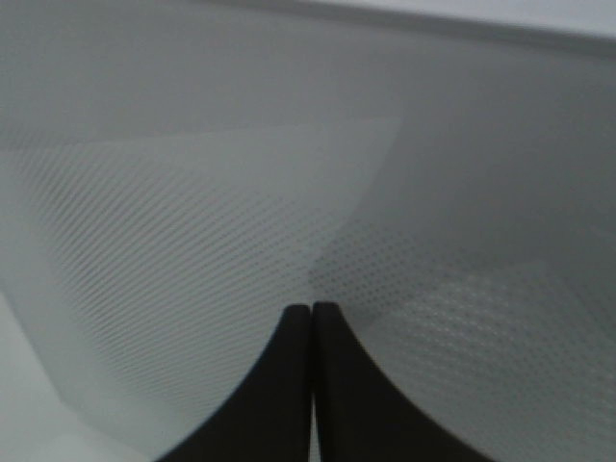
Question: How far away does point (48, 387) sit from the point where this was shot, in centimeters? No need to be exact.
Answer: approximately 32 centimeters

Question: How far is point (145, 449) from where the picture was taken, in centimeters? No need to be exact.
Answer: approximately 27 centimeters

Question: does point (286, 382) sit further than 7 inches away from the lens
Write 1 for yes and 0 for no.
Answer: 0

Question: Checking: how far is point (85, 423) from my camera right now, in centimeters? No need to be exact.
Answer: approximately 29 centimeters

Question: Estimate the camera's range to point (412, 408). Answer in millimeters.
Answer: approximately 74 millimeters

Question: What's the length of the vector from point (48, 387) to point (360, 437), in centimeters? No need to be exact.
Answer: approximately 32 centimeters

